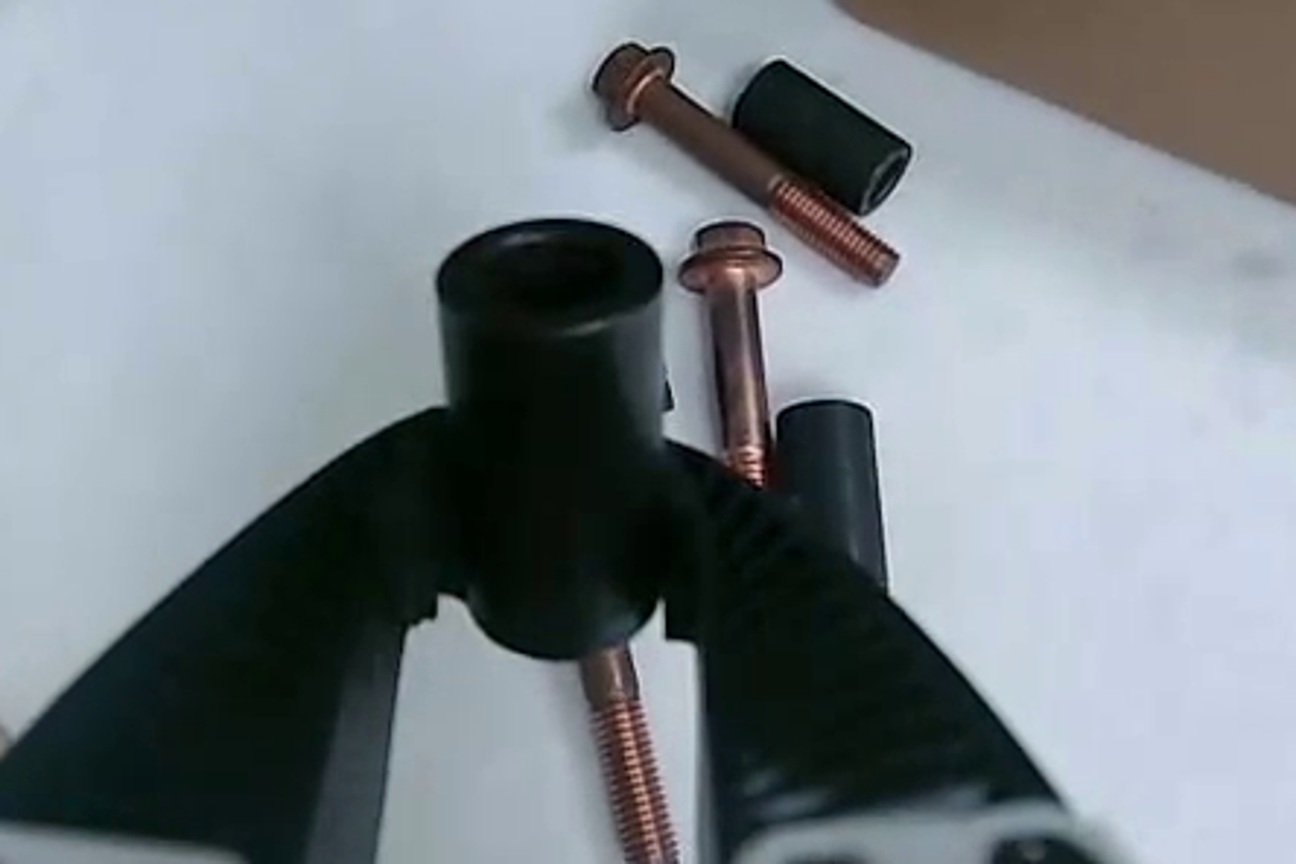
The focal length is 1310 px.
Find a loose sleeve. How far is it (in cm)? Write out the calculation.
Location: (824, 138)
Endpoints: (745, 83), (896, 189)
Span in pixels = sqrt((896 - 745)**2 + (189 - 83)**2) = 184 px
Real span ~ 3.8 cm
Distance from the camera = focal length * real span / span in pixels = 1310 * 3.8 / 184 = 27.1 cm
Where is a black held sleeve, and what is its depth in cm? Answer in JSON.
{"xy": [553, 383], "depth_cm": 11.1}
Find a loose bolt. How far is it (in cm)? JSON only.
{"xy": [737, 162], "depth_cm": 27.5}
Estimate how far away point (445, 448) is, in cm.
12.6
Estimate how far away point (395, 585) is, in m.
0.115
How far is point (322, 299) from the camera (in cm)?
28.2
